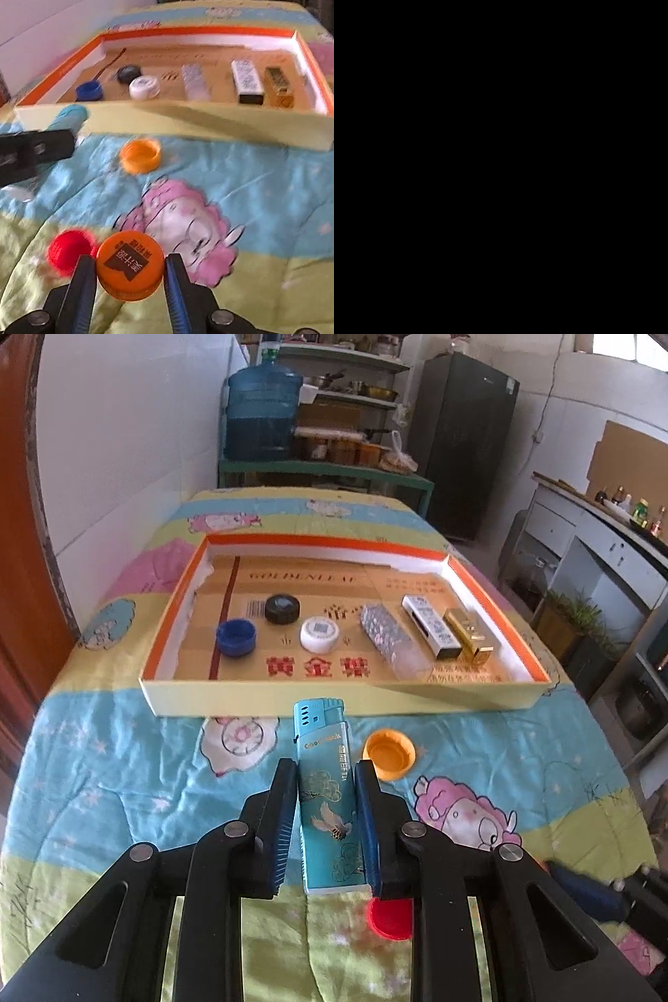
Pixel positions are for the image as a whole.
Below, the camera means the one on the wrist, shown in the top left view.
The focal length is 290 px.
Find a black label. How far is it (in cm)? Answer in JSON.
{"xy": [130, 264], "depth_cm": 11.8}
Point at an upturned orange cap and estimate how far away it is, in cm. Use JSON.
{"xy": [140, 155], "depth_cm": 22.1}
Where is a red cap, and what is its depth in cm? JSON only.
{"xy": [69, 243], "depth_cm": 17.4}
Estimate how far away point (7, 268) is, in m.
0.18
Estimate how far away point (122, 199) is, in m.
0.20
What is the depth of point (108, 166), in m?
0.23
